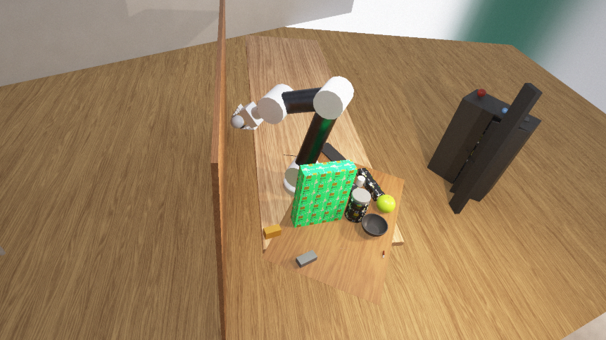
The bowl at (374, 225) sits 1.4 m from the camera.
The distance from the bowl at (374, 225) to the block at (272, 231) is 0.4 m.
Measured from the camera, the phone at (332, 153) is 1.7 m away.
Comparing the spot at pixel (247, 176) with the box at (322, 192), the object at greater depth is the spot at pixel (247, 176).
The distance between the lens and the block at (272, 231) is 1.3 m.
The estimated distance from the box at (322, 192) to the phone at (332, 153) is 0.5 m.
